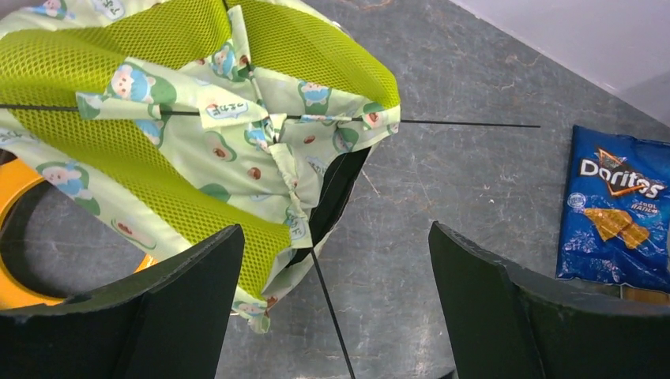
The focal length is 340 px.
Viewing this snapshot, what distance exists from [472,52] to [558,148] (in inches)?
9.90

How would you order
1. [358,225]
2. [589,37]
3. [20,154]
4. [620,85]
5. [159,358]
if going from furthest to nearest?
[620,85]
[589,37]
[358,225]
[20,154]
[159,358]

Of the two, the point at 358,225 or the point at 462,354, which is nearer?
the point at 462,354

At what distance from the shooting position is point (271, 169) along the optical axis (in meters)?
0.39

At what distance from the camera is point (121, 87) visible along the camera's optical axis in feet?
1.01

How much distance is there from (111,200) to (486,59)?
63.8 centimetres

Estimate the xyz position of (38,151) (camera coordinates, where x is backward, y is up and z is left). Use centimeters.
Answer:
(-28.2, 3.3, 25.2)

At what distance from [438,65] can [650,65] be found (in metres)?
0.45

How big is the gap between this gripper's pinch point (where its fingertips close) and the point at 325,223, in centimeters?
26.8

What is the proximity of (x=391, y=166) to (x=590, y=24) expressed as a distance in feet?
1.57

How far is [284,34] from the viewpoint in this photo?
445 millimetres

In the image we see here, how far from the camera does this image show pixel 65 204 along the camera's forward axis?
0.37 m

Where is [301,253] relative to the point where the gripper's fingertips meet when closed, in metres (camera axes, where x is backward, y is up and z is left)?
(-0.228, -0.051, 0.041)

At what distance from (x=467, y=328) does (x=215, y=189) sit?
0.33 metres

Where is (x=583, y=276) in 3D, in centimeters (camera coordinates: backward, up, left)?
(-58.0, -14.9, -41.7)

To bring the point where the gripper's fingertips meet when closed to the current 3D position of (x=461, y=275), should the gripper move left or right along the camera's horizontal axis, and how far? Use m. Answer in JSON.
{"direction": "right", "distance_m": 0.041}

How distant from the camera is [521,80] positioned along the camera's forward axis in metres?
0.66

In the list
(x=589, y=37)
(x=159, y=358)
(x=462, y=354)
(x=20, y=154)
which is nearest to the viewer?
(x=159, y=358)

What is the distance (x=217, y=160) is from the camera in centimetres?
37.7

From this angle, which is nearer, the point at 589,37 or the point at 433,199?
the point at 433,199

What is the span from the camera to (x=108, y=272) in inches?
14.65

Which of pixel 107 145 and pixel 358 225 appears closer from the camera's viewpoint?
pixel 107 145

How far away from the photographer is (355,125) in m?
0.44

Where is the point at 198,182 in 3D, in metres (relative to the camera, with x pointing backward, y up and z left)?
(-0.374, 0.008, 0.156)

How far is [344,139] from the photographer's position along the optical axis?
0.46m

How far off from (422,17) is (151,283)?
64.6cm

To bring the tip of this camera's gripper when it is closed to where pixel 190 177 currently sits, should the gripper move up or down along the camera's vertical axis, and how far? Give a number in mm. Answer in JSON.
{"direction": "up", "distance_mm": 33}
